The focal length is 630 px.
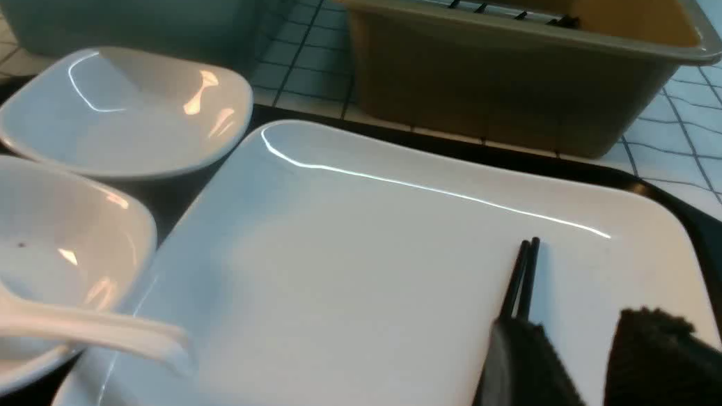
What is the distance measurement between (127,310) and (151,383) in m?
0.03

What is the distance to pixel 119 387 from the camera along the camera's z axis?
23.8cm

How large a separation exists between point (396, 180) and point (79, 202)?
0.546ft

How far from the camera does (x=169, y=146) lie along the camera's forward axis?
368mm

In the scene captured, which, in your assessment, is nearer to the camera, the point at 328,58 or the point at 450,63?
the point at 450,63

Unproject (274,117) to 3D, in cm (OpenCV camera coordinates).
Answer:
(-5.5, -5.5, 40.4)

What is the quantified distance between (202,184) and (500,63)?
186 millimetres

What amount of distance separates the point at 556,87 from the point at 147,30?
10.28 inches

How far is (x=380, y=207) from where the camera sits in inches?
13.62

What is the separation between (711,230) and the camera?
32.7 cm

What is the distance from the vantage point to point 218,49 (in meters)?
0.41

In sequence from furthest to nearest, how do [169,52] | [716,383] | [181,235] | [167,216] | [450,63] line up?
[169,52]
[450,63]
[167,216]
[181,235]
[716,383]

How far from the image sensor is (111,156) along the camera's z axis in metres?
0.35

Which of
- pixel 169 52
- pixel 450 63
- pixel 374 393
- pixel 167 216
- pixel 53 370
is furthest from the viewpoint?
pixel 169 52

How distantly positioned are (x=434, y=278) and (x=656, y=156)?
0.718 ft

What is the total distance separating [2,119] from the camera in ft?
1.06

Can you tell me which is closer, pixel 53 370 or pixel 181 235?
pixel 53 370

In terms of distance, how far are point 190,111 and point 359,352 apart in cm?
19.8

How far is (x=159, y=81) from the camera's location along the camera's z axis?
397mm

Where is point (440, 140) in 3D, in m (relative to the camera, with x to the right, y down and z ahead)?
(0.051, -0.040, 0.404)

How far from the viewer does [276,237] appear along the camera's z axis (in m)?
0.32

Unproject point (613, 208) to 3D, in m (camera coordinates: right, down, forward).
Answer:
(0.137, 0.003, 0.348)

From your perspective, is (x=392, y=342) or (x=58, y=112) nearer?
(x=392, y=342)
